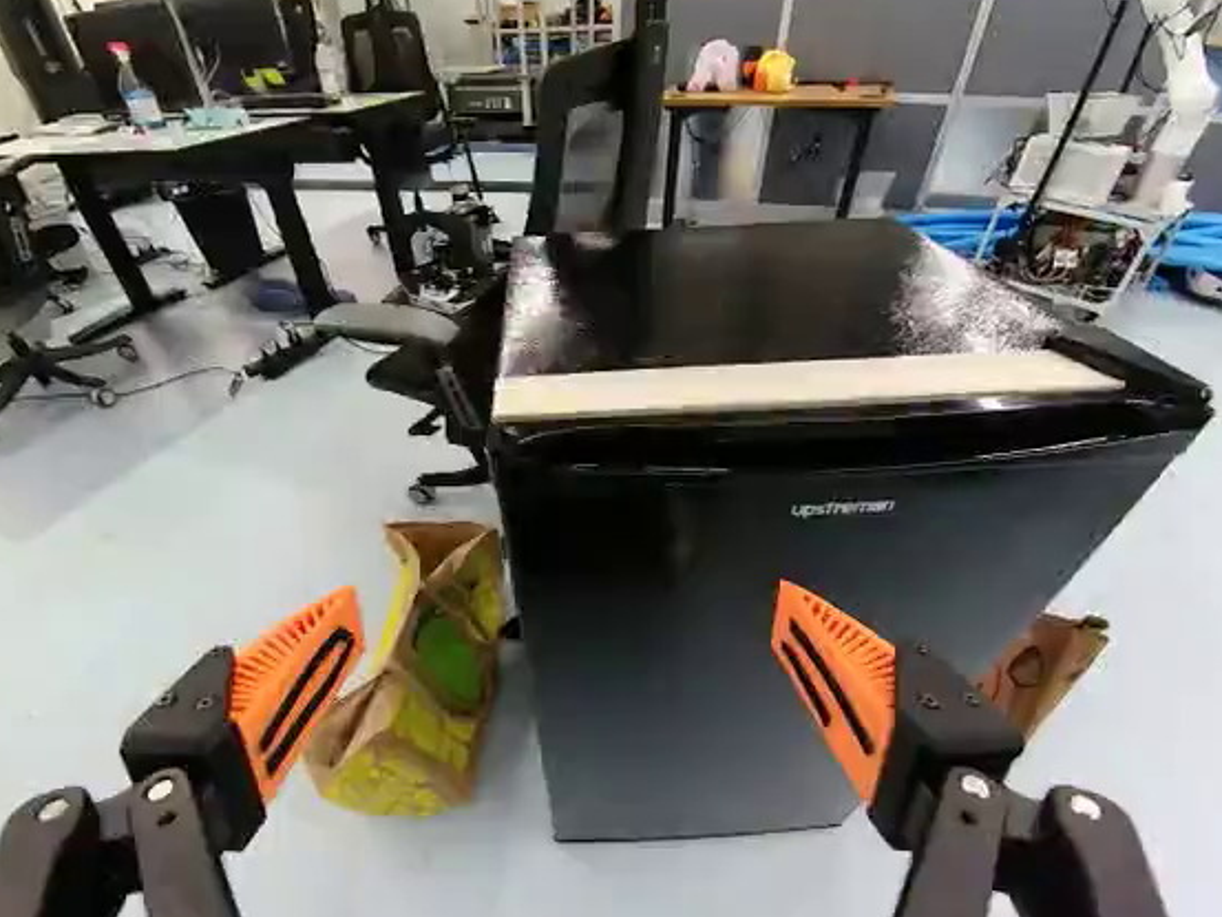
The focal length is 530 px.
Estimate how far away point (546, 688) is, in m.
0.51
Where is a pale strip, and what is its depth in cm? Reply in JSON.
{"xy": [805, 387], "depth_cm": 34.7}
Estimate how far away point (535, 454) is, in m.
0.33
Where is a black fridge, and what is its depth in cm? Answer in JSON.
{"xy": [686, 670], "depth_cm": 48.9}
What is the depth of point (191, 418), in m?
1.86
